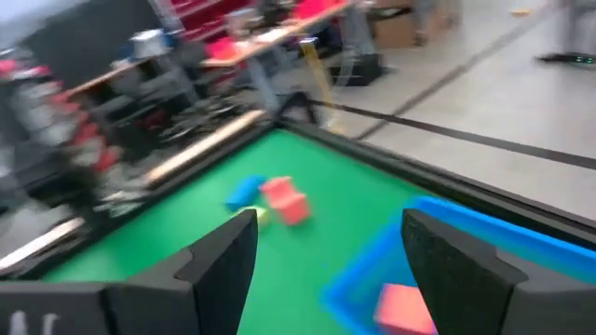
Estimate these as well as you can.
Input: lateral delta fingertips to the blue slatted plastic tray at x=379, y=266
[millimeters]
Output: right 45 millimeters
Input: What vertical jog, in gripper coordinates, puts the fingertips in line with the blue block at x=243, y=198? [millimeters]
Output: down 124 millimeters
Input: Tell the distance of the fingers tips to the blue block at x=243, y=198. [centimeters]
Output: 31 centimeters
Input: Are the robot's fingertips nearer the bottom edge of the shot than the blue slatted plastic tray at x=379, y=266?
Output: no
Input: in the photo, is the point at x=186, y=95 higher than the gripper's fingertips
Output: yes
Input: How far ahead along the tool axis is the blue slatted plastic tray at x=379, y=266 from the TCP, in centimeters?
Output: 8 centimeters
